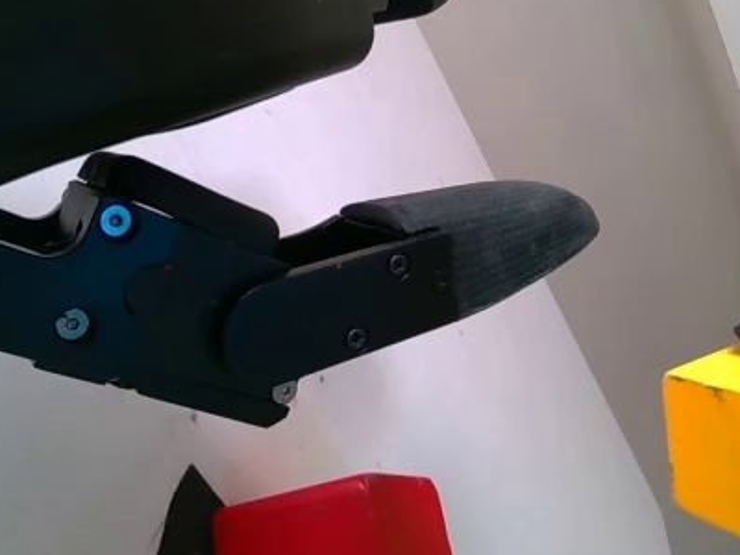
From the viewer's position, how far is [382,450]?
0.304 metres

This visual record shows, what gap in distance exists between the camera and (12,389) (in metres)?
0.156

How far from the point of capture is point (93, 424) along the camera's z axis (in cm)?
17.2

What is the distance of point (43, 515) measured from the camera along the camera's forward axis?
15.3cm

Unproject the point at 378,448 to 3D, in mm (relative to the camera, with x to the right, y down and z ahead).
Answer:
(3, 69, 301)

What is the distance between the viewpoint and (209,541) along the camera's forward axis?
7.60 inches

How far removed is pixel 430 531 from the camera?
0.195m

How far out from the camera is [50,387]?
0.165 metres

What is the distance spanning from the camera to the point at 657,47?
64.2cm

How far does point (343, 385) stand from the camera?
0.293 m

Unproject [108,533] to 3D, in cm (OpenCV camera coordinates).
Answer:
(-6.0, 5.8, 16.6)
